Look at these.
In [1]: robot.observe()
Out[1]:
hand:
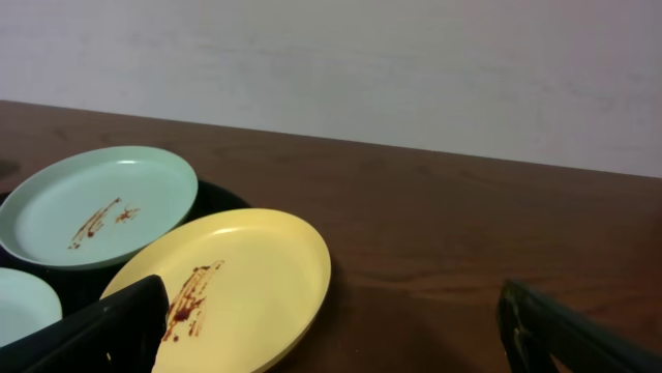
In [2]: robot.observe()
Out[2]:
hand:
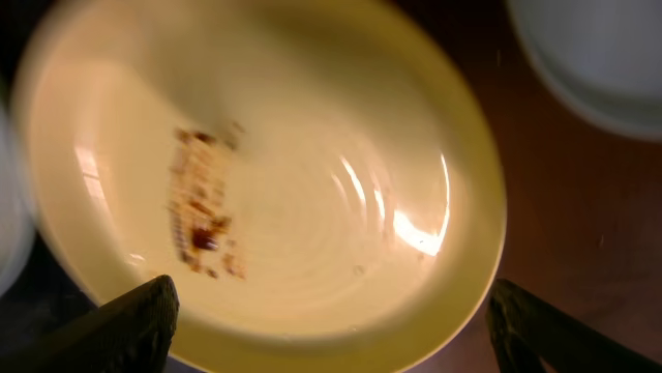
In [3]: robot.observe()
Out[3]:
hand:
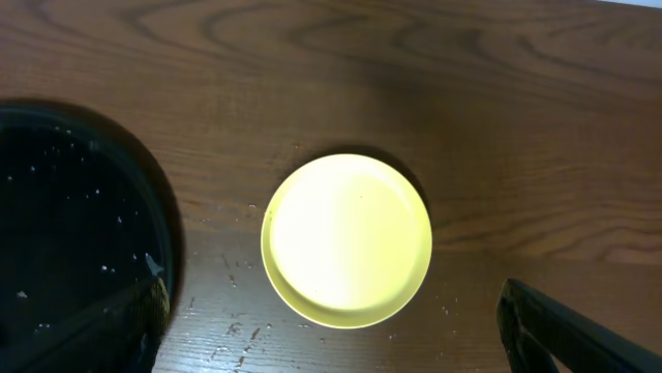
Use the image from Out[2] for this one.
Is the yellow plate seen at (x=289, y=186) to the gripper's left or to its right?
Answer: Going by the photo, left.
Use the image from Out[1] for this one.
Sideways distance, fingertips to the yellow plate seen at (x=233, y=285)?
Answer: Roughly 0.080 m to the left.
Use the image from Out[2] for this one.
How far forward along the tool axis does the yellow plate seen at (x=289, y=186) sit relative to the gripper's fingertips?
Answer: 0.056 m in the pointing direction.
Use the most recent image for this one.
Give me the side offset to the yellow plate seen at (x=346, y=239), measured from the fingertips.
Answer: Roughly 0.020 m to the right for the yellow plate seen at (x=346, y=239).
